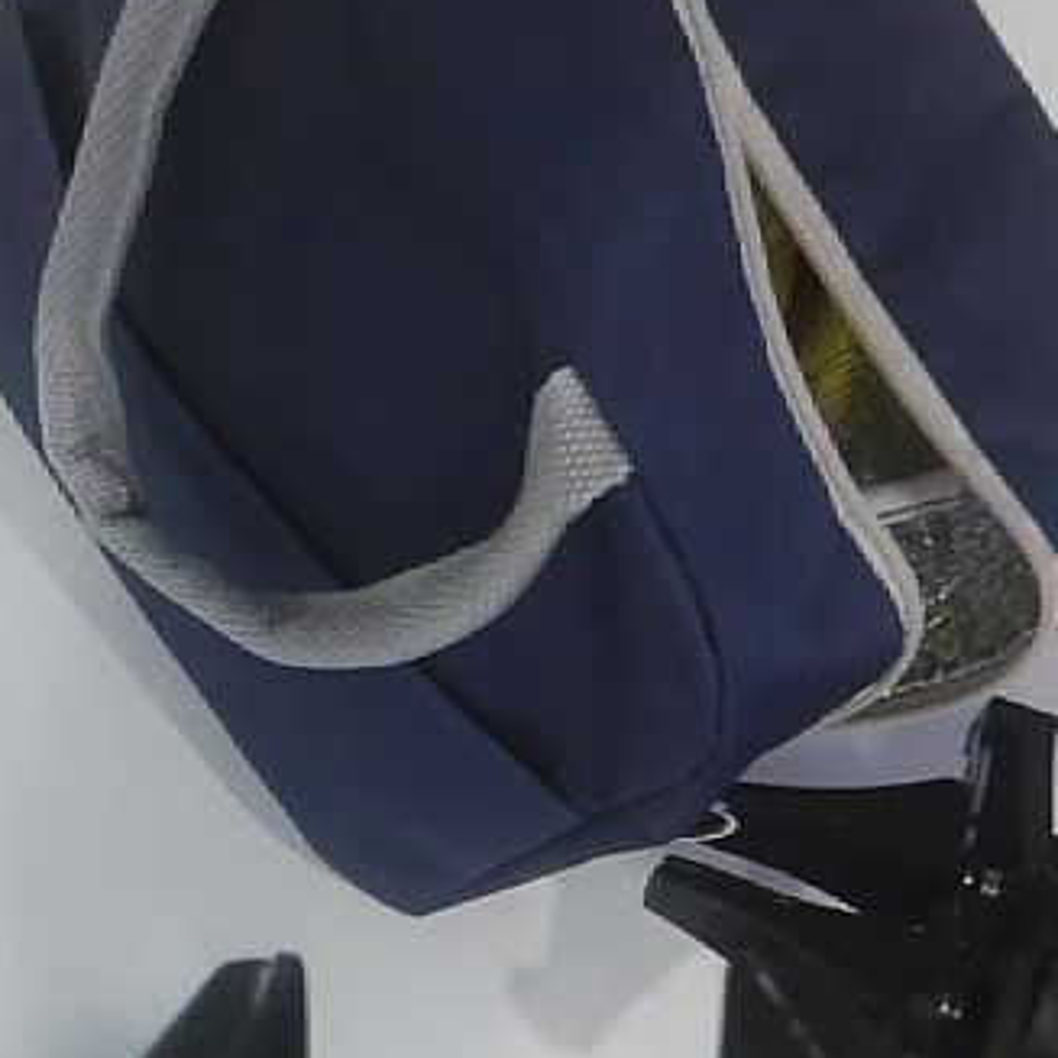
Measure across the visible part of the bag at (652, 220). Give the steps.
True span ≈ 21.3 cm
Edges: (104, 553), (984, 20)
Apparent span = √((984 − 104)² + (553 − 20)²) = 1029 px
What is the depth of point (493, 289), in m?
0.26
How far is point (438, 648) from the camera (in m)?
0.28
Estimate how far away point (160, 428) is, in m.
0.32
